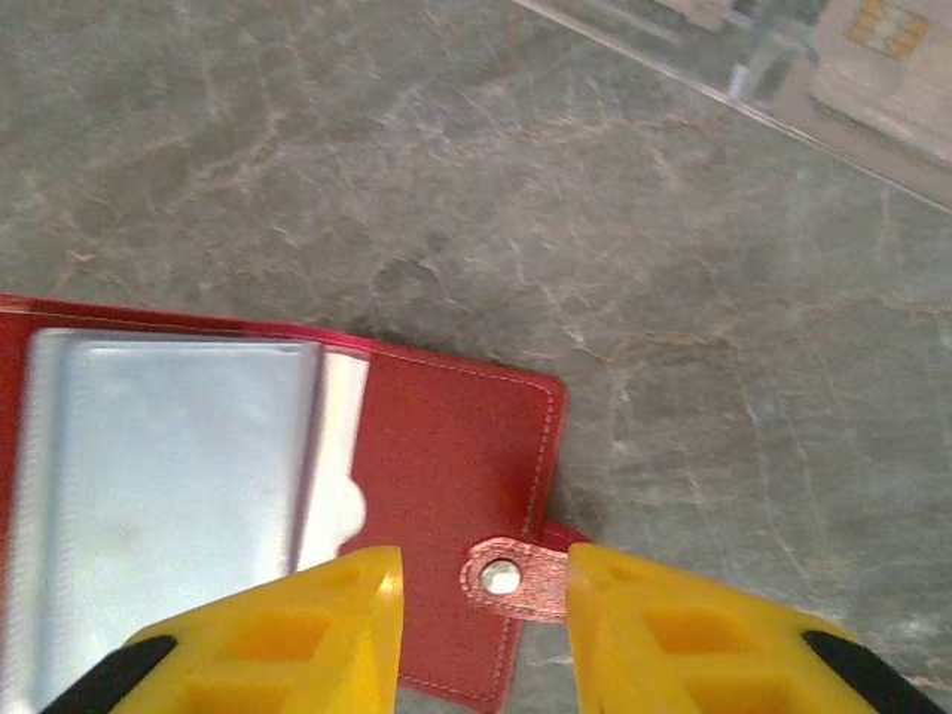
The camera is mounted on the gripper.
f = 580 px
The lateral move that lines the hand up with the wallet is 0.007 meters to the left.
The approach depth from the fingertips to the wallet is about 0.071 meters.
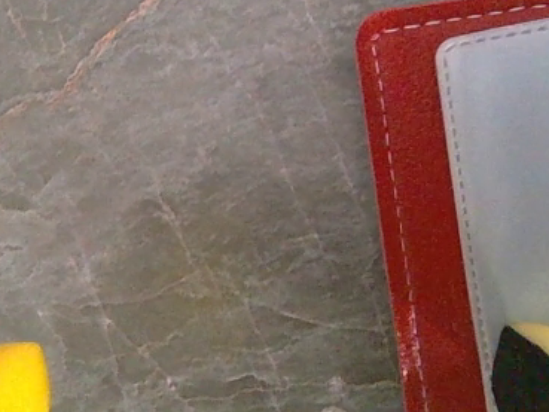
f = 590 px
The lateral move that lines the hand up with the red card holder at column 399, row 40 is 0.021 meters to the right.
The approach depth from the fingertips to the red card holder is about 0.024 meters.
